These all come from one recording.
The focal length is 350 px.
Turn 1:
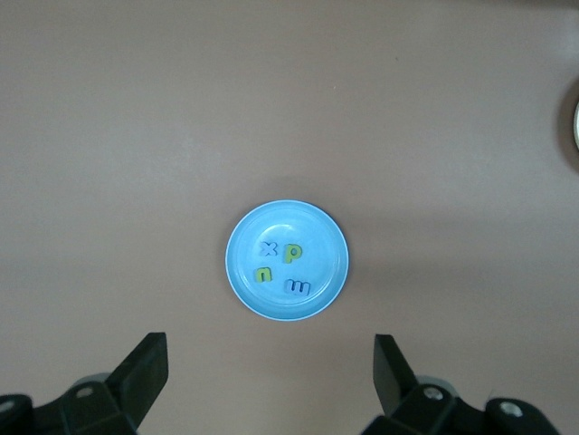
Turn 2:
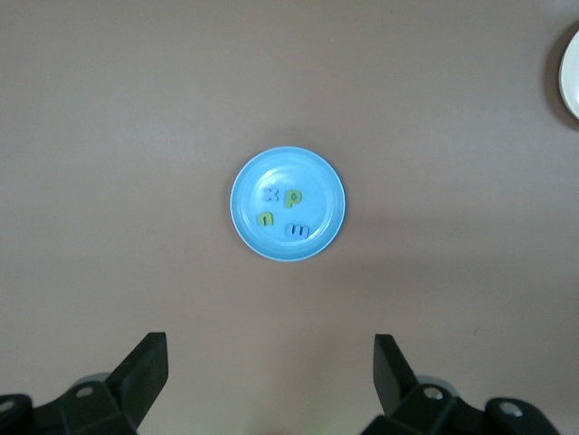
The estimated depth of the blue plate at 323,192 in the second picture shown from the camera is sixty-three centimetres.
